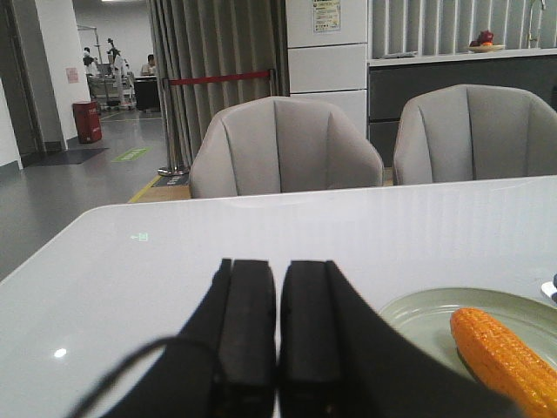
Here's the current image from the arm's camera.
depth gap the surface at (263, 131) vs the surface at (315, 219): 41.2 cm
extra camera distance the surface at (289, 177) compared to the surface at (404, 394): 110.2 cm
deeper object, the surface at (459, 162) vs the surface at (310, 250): the surface at (459, 162)
